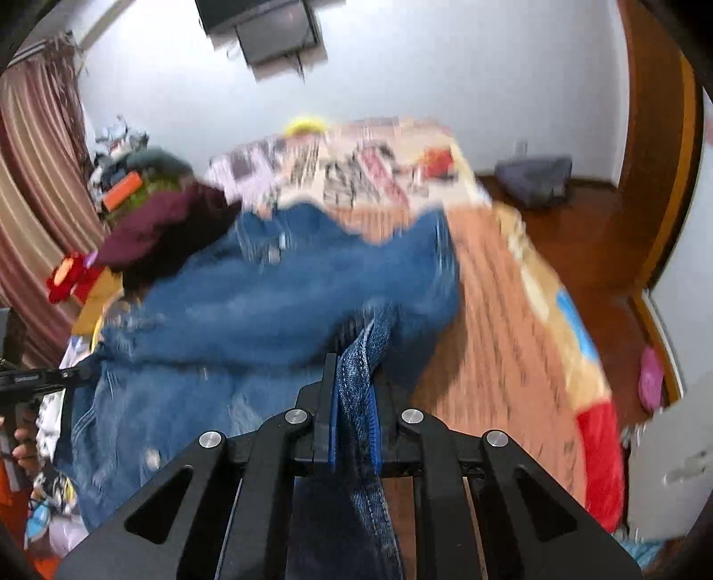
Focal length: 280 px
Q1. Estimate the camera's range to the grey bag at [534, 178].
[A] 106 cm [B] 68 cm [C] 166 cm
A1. A

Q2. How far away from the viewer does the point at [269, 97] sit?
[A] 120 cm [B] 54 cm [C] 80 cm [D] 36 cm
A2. A

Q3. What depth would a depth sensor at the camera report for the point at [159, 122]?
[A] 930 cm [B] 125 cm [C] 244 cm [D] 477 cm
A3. B

